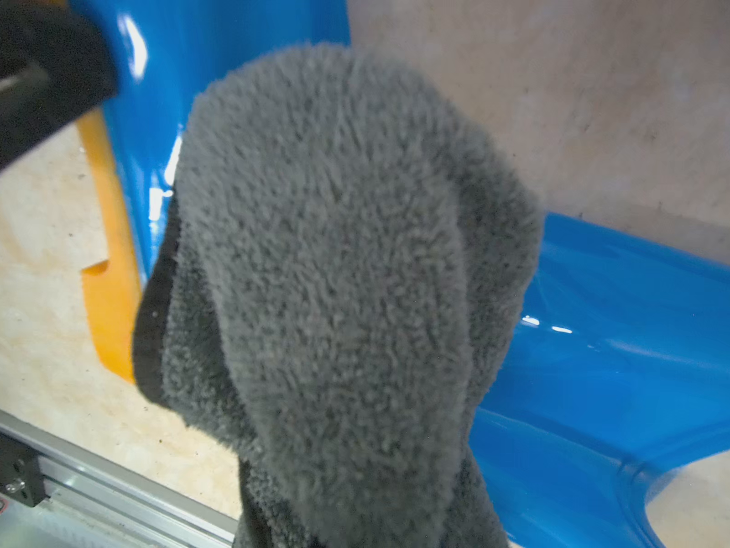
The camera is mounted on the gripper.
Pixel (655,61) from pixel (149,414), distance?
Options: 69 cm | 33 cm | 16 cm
33 cm
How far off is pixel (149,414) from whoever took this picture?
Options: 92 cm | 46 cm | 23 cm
23 cm
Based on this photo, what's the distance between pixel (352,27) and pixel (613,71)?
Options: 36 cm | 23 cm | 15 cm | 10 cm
10 cm
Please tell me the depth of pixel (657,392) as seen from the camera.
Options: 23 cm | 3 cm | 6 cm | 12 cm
12 cm
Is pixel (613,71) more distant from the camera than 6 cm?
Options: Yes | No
Yes
